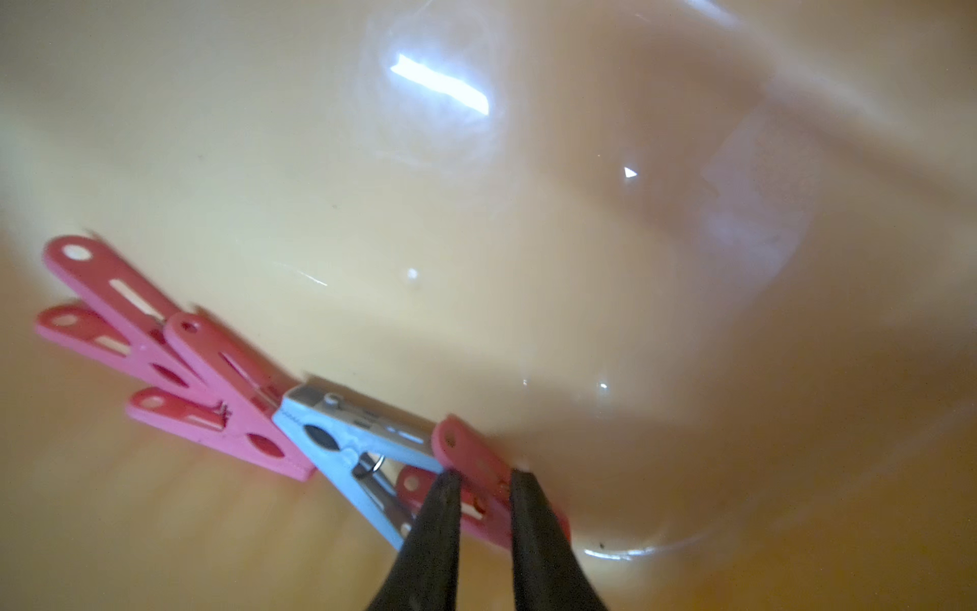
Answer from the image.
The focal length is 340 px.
The side-to-side move that centers the gripper on the red clothespin at [211, 401] is 3.5 inches to the left.
To center the blue clothespin at [337, 434] on the tool axis, the gripper moves 1.7 inches to the left and 0.4 inches up.
Measured along the approach axis, the fingertips are short of the blue clothespin at [337, 434] by 0.4 inches.
Along the tool axis, the red clothespin at [211, 401] sits beyond the tool tip by 0.9 inches.
